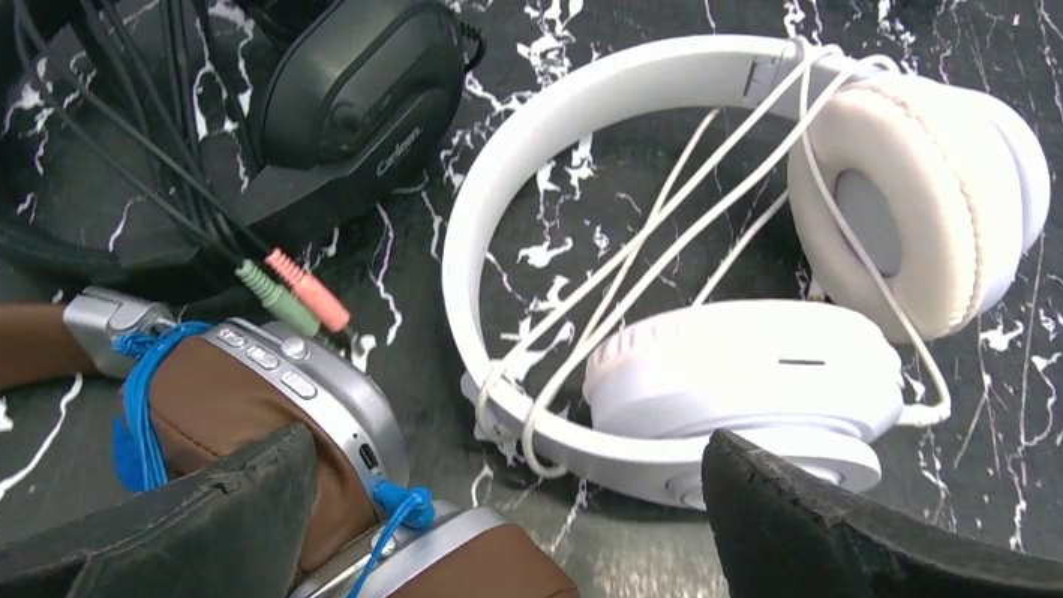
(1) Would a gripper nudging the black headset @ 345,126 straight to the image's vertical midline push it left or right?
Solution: Right
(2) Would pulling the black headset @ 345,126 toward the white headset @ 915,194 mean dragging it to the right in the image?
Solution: Yes
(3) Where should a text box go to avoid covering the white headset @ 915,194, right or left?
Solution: Left
